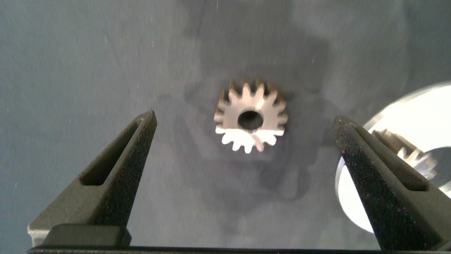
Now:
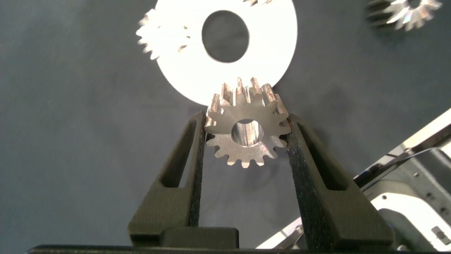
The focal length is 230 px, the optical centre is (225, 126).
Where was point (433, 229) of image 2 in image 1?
out of view
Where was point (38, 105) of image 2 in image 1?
[155, 163]
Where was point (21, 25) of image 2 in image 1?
[184, 71]
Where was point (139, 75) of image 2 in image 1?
[298, 171]
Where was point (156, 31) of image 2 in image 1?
hidden
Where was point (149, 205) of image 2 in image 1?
on the gripper
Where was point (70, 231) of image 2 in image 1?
out of view
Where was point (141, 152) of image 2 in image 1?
[250, 237]
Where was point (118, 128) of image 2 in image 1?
[238, 211]
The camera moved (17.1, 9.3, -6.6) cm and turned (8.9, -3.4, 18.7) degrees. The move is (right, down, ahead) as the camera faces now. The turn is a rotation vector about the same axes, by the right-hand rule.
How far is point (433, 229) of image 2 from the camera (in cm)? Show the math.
In image 1: out of view, so can't triangulate
Depth ≈ 34.5 cm
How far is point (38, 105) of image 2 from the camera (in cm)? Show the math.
In image 1: (155, 163)
Lens distortion: small
Corrected for the turn = (155, 163) rotated by (-8.9, 3.4, -18.7) degrees = (188, 219)
Disparity in x = 188 - 38 = 150 px
Pixels from centre = 188 - 225 = -37 px
Depth = (focal length * move right - pixels from centre * move ahead) / disparity = (230 * 17.1 - (-37) * (-6.6)) / 150 = (3933 - 244.2) / 150 = 3688.8 / 150 = 24.6 cm
